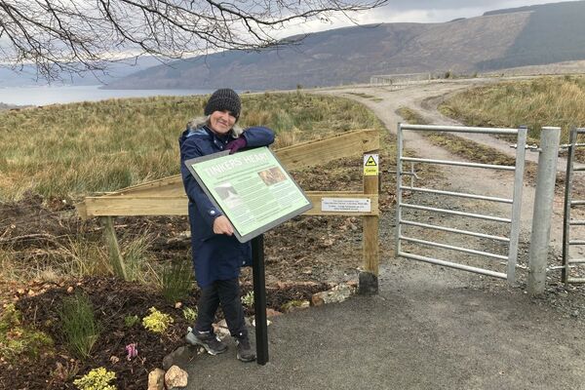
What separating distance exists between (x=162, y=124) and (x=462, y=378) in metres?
18.5

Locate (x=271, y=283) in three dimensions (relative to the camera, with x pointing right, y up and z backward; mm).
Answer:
(-215, -907, -4906)

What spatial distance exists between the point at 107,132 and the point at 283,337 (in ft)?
54.8

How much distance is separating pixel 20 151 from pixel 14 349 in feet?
41.3

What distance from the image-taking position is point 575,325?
12.3 ft

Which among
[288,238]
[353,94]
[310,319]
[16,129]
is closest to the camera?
[310,319]

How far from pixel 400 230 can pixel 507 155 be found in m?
6.73

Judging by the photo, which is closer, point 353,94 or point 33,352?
point 33,352

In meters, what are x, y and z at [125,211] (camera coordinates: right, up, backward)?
(-1.45, -0.14, -4.13)

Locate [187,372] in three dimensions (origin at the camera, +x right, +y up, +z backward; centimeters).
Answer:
(-72, -122, -327)

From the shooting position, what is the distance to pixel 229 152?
295 centimetres

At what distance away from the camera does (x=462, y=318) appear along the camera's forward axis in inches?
154

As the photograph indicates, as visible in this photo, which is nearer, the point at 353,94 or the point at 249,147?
the point at 249,147

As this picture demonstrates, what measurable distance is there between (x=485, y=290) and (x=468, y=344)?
1.07 meters

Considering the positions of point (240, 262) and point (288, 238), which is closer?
point (240, 262)

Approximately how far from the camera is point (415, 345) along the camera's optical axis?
3.51m

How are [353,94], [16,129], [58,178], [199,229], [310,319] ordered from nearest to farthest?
1. [199,229]
2. [310,319]
3. [58,178]
4. [16,129]
5. [353,94]

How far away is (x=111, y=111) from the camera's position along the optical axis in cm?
3055

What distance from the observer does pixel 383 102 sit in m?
25.5

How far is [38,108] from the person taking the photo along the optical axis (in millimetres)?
37062

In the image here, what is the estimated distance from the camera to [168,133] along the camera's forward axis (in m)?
17.1

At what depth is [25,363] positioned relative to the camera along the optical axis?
10.3ft

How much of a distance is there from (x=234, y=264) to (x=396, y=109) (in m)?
19.9
